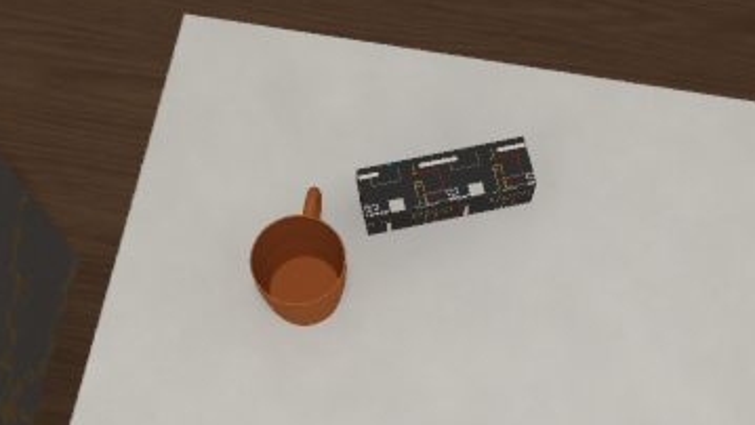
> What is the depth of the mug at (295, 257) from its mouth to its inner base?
about 0.075 meters
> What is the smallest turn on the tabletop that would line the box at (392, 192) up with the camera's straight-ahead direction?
about 79 deg
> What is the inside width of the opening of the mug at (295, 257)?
about 0.073 meters
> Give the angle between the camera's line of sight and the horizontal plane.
about 67 deg
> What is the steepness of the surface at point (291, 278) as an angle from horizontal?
about 0 deg
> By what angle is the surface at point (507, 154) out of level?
about 0 deg
